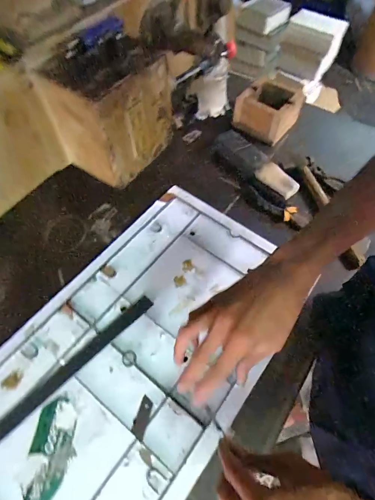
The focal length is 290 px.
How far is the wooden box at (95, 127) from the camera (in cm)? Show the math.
Opposite edges: (34, 89), (171, 89)
True size ≈ 17.3 cm
Size in the image = 171 - 34 = 137 px
Depth = focal length · true size / size in the image = 290 · 17.3 / 137 = 36.6 cm
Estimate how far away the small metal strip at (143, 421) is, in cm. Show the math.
Opposite edges: (150, 399), (135, 437)
True size ≈ 5.7 cm
Size in the image = √((150 - 135)² + (437 - 399)²) = 41 px
Depth = focal length · true size / size in the image = 290 · 5.7 / 41 = 40.3 cm
